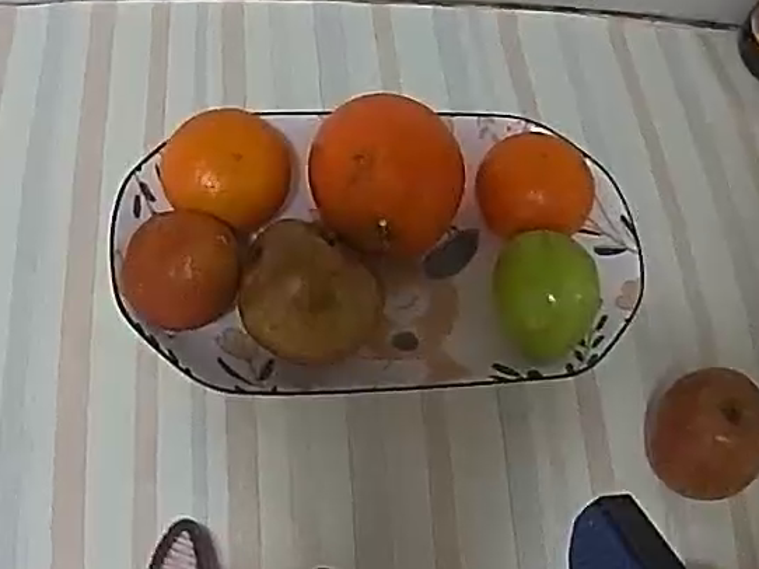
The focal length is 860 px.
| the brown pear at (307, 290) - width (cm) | 6.5 |
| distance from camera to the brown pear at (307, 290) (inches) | 14.5 |
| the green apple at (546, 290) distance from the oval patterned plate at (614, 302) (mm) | 62 |
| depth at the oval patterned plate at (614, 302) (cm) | 42.3 |
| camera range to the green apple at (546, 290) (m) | 0.387 |
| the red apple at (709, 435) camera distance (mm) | 359 |
